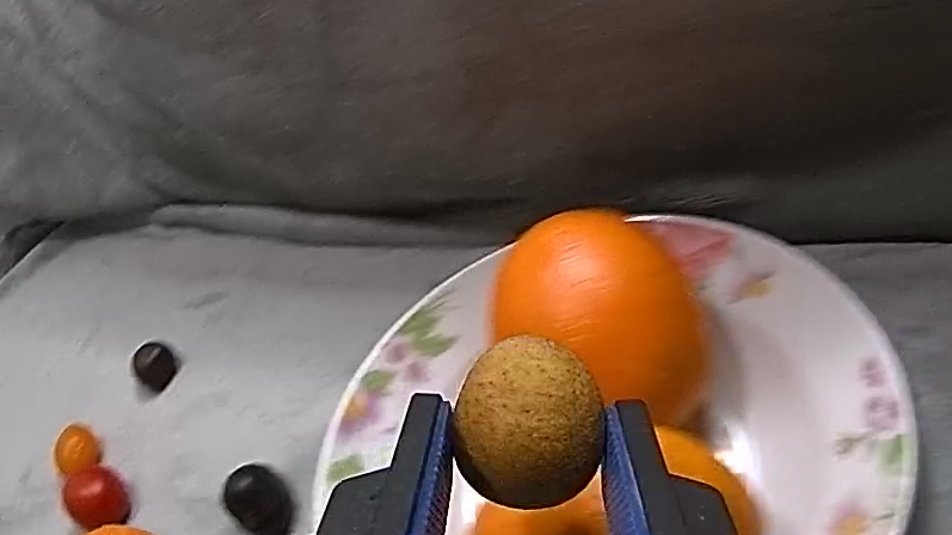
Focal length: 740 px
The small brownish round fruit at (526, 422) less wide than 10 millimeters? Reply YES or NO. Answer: NO
